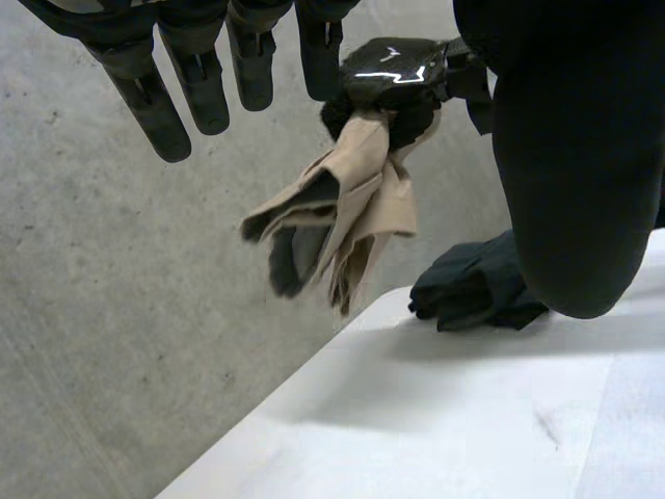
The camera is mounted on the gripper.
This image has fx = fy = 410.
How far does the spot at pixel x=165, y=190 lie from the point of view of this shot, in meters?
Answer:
It's 0.705 m away.
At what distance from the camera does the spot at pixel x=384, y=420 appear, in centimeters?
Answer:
Depth: 47.5 cm.
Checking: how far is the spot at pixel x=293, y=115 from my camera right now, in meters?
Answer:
Looks like 0.932 m.
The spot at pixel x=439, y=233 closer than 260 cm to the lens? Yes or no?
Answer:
Yes.
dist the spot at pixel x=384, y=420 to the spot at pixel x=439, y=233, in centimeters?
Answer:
About 80.7 cm.
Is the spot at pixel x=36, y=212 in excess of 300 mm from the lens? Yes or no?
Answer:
Yes.
